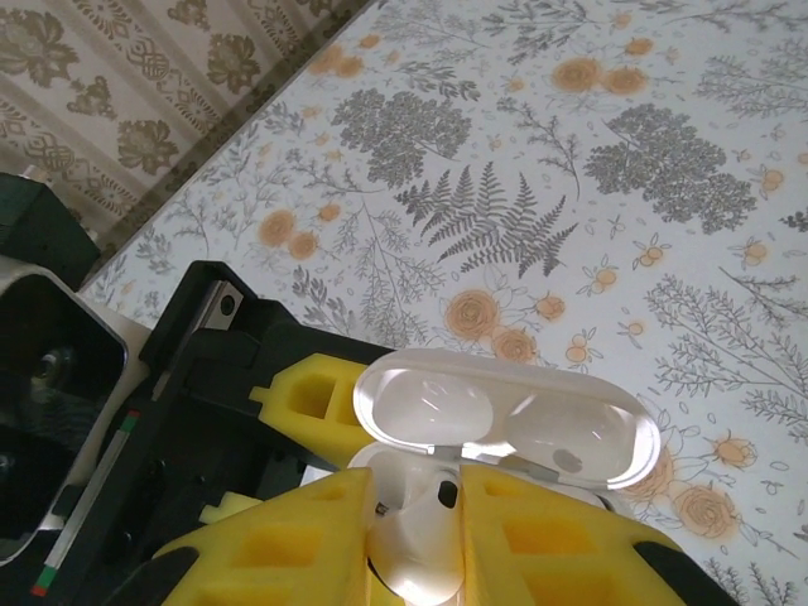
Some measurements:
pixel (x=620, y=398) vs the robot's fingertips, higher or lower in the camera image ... Higher.
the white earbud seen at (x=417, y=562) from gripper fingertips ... 14 mm.
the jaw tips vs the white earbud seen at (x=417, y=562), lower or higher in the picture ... Higher.
